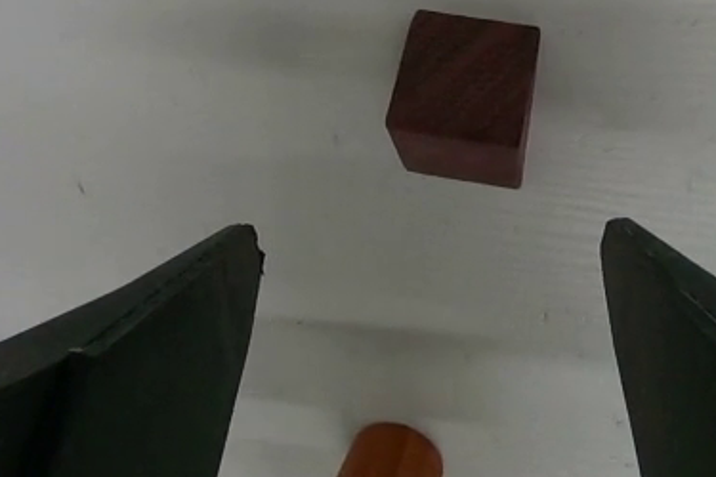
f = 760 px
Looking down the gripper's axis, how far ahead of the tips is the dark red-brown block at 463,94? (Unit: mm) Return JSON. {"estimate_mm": 32}
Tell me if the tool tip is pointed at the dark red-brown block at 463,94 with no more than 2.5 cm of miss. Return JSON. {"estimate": true}
